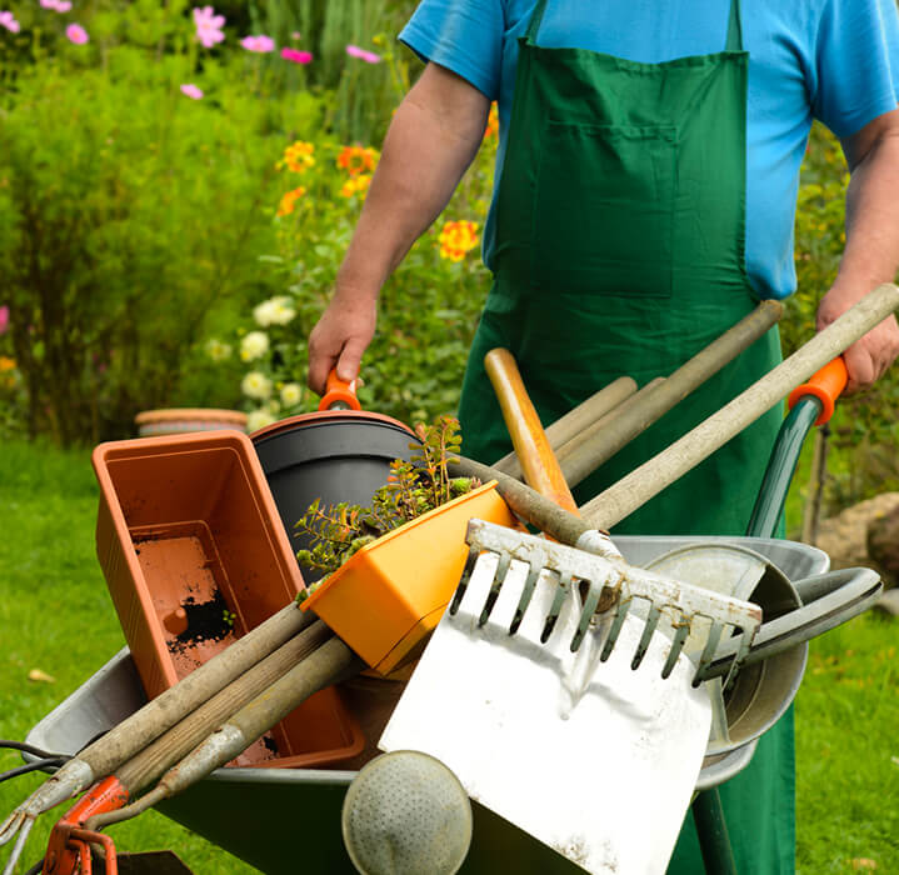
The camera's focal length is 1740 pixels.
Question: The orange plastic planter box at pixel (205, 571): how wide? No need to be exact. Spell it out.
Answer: Twenty-three centimetres

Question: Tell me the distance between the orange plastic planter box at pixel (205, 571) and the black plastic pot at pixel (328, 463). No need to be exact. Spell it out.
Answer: Twenty-two centimetres

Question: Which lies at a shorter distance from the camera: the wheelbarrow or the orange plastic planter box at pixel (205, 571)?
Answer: The wheelbarrow

